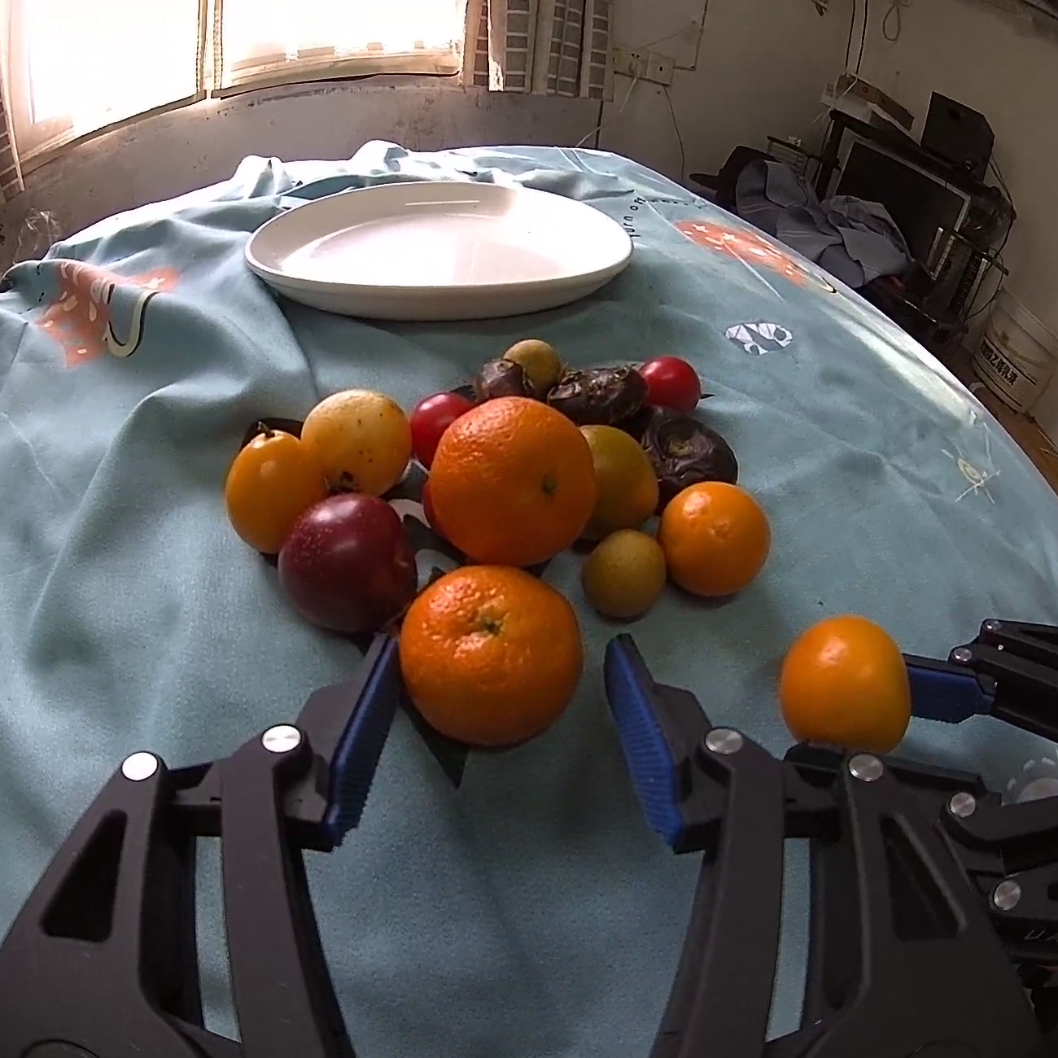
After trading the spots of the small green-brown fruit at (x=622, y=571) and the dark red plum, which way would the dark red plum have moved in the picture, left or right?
right

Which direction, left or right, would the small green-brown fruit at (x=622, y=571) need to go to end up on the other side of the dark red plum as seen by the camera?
left

